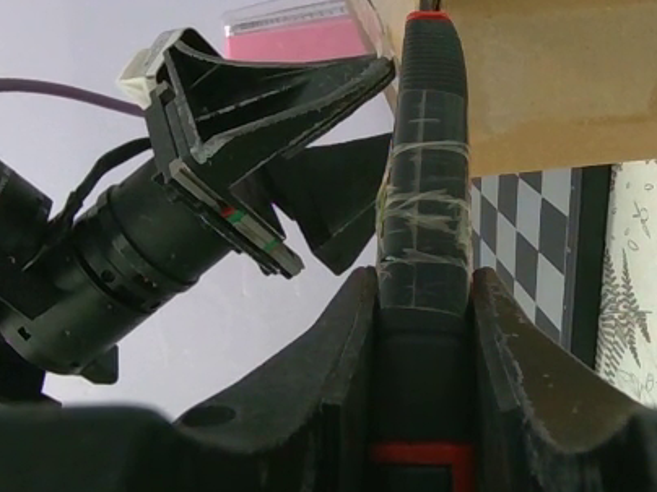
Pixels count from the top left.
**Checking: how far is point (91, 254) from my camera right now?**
The depth is 32.7 centimetres.

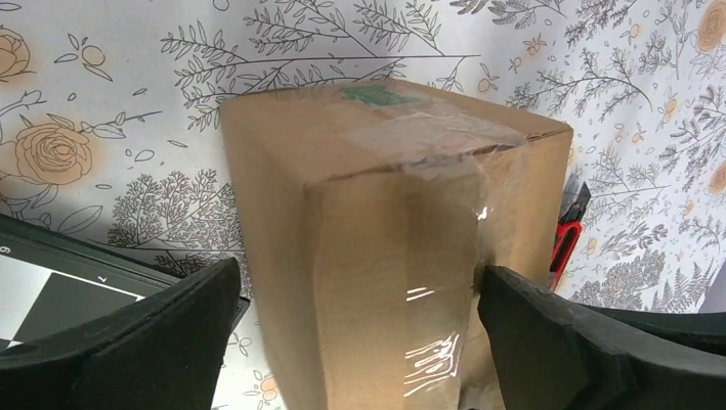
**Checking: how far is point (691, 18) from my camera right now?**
The depth is 33.5 centimetres.

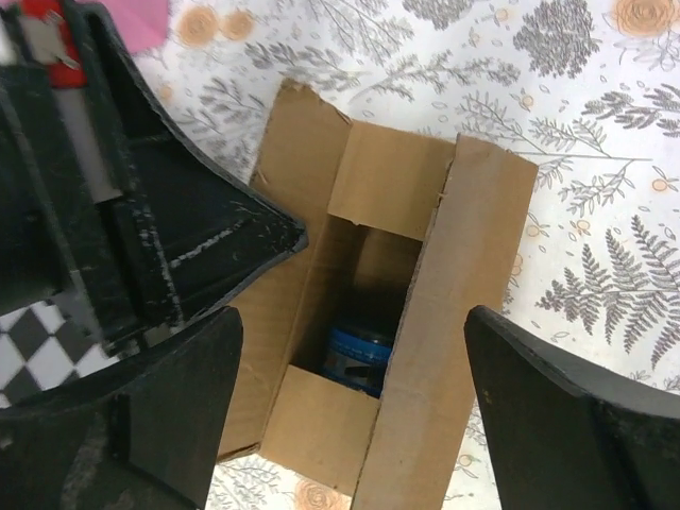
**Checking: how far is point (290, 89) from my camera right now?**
The depth is 19.7 centimetres.

